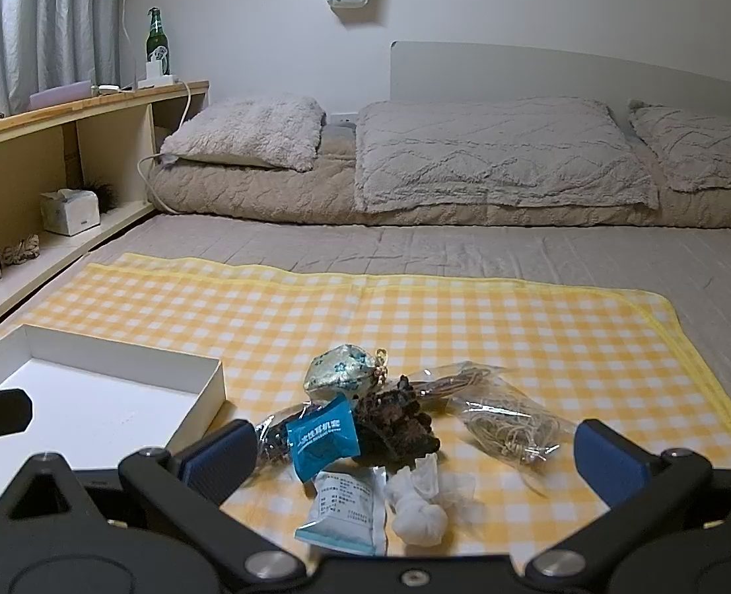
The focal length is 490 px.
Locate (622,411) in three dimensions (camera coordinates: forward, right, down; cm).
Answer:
(45.5, 26.7, 12.1)

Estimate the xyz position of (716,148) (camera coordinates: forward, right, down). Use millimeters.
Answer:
(960, 868, -381)

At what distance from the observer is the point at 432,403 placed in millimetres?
491

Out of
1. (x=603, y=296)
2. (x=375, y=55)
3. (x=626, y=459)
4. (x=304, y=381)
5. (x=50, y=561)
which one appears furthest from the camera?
(x=375, y=55)

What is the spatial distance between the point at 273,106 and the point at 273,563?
1.203 m

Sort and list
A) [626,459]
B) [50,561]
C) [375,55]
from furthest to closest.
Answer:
[375,55]
[626,459]
[50,561]

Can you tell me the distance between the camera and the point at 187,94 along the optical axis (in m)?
1.204

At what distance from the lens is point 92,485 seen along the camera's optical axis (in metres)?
0.082

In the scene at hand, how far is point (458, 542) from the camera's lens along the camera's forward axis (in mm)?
332

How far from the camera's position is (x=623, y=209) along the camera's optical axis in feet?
3.176

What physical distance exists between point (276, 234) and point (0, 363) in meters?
0.619

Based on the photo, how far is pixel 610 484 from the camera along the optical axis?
98 mm

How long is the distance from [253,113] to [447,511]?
1019 mm

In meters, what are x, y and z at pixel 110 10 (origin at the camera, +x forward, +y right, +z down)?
(1.178, -0.812, -0.868)

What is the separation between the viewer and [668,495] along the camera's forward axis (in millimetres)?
65

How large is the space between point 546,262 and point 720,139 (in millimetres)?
701

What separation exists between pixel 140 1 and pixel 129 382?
4.355ft

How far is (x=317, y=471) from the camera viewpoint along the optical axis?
38.5 cm

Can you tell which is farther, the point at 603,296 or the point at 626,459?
the point at 603,296

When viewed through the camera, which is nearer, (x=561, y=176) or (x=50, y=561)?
(x=50, y=561)

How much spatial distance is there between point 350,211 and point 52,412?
730 millimetres

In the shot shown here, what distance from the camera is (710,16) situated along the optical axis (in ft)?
3.387

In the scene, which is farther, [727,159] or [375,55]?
[375,55]
